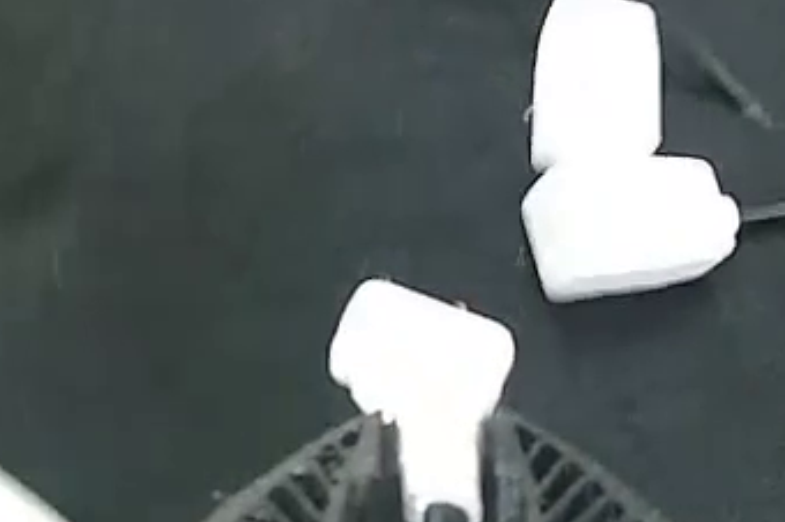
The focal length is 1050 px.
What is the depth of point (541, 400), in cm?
25.5
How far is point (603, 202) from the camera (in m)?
0.255
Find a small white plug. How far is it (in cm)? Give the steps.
Location: (599, 63)
Endpoints: (534, 75), (659, 75)
Apparent size = 659 - 534 = 125 px
True size ≈ 3.3 cm
Distance = focal length × true size / apparent size = 1050 × 3.3 / 125 = 27.7 cm
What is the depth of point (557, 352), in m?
0.260
